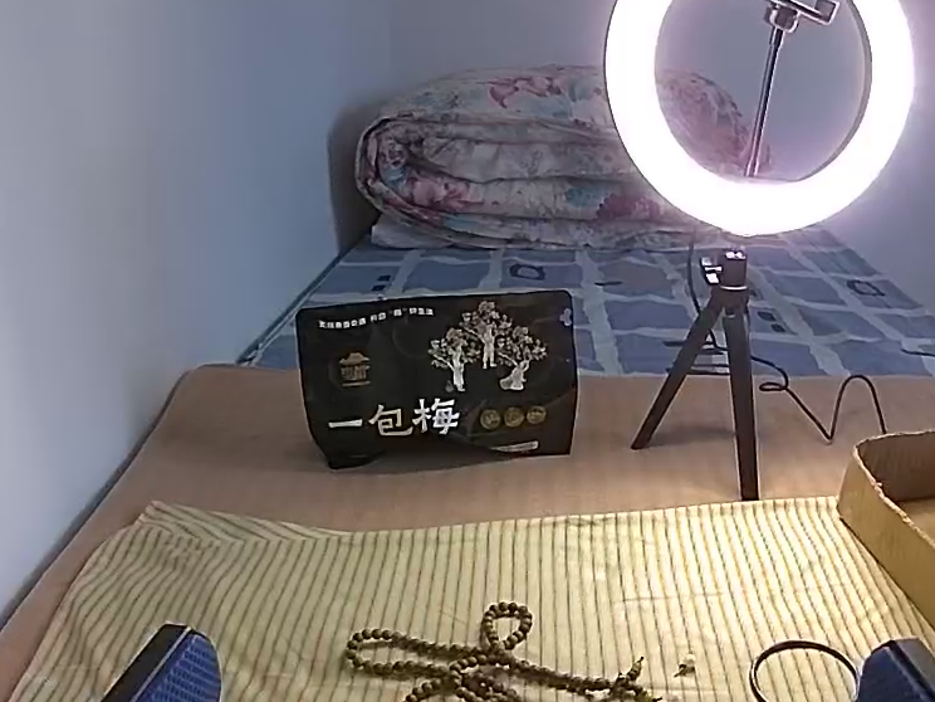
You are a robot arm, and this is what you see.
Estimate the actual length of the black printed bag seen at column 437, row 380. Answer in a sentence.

The physical length of the black printed bag seen at column 437, row 380 comes to roughly 23.2 cm.

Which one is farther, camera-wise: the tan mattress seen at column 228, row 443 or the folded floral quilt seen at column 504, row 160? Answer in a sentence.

In terms of distance to the camera, between the tan mattress seen at column 228, row 443 and the folded floral quilt seen at column 504, row 160 the larger belongs to the folded floral quilt.

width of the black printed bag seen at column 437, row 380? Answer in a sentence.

The real-world width of the black printed bag seen at column 437, row 380 is close to 13.0 cm.

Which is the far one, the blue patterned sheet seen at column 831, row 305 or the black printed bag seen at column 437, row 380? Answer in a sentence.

Between the blue patterned sheet seen at column 831, row 305 and the black printed bag seen at column 437, row 380, the one lying at greater depth is the blue patterned sheet.

